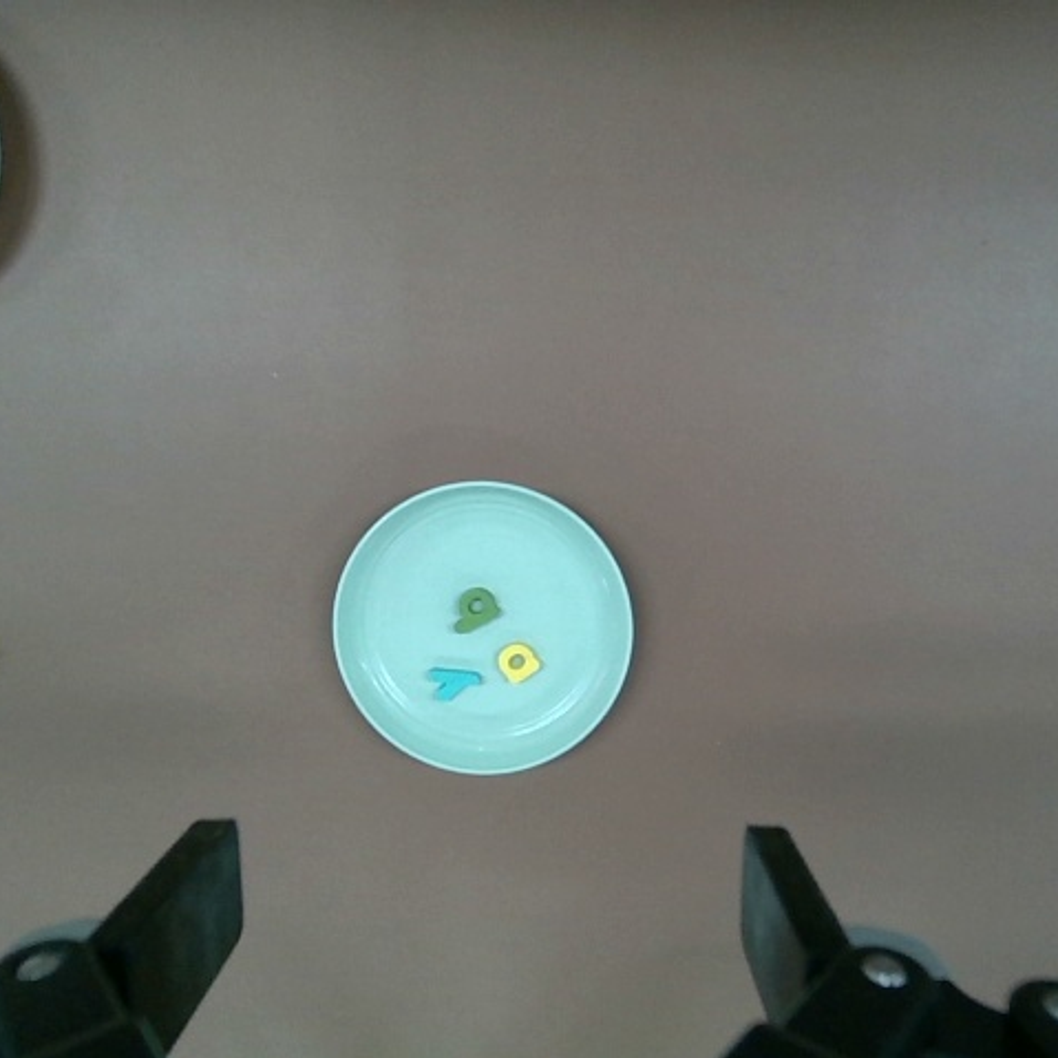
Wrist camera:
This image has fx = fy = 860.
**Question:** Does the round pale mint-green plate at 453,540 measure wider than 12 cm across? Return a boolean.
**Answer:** True

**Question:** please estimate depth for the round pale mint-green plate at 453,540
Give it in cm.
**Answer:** That's 57.5 cm.

